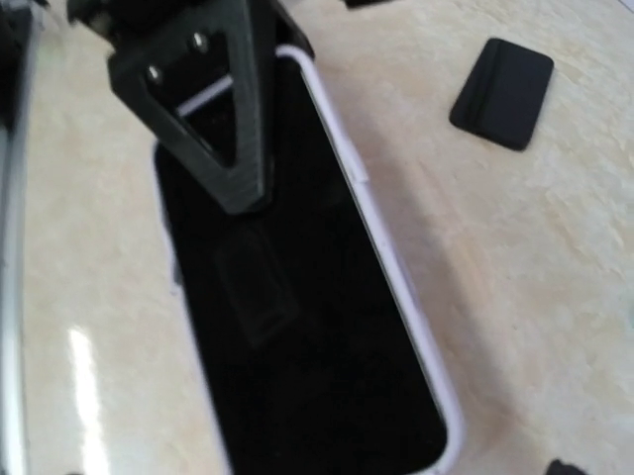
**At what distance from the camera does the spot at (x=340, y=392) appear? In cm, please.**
13.7 cm or so.

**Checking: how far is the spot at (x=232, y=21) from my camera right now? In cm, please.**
Roughly 16.3 cm.

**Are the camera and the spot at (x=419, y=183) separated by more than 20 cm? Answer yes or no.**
Yes.

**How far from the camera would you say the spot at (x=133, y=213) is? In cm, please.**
Close to 34.2 cm.

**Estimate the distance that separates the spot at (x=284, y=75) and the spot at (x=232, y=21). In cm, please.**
I get 2.6 cm.

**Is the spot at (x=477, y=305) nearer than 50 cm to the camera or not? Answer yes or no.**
Yes.

